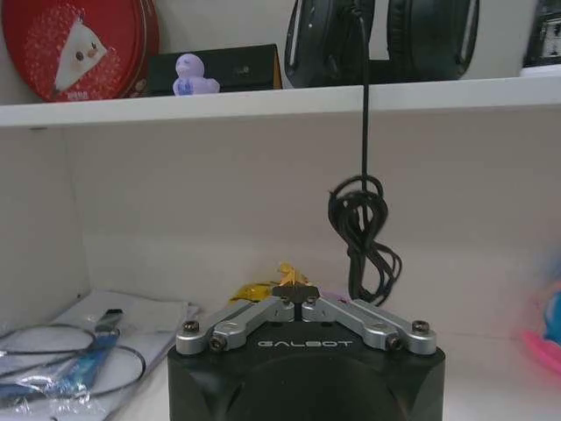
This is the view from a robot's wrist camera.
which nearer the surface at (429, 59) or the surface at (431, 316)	the surface at (429, 59)
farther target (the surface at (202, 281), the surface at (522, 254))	the surface at (202, 281)
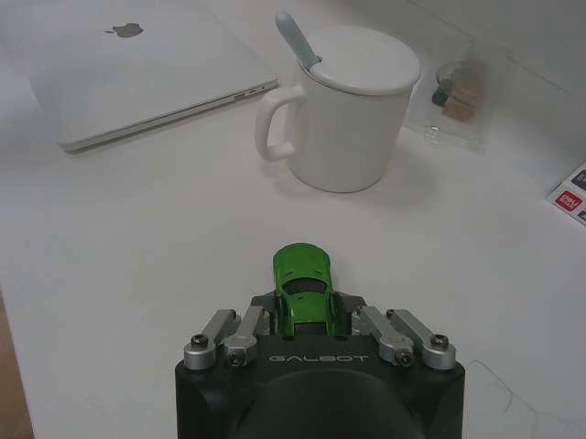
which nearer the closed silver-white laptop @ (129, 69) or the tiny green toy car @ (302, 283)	the tiny green toy car
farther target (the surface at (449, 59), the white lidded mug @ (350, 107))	the surface at (449, 59)
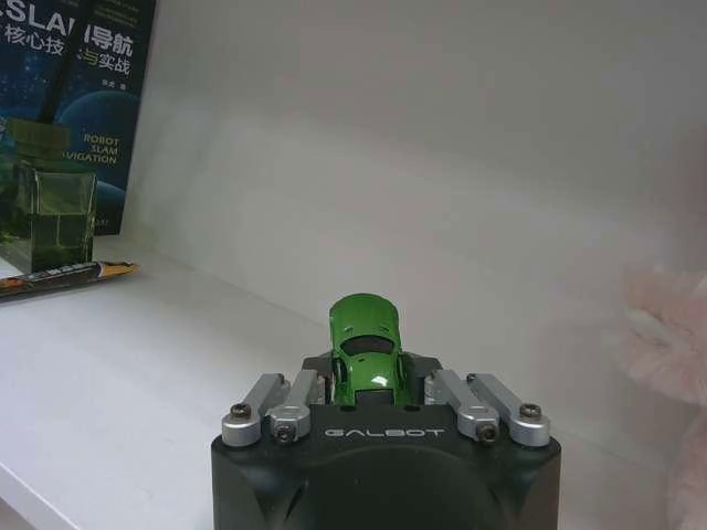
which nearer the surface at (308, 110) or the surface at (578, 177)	the surface at (578, 177)
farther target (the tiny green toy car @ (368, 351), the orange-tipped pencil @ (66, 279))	the orange-tipped pencil
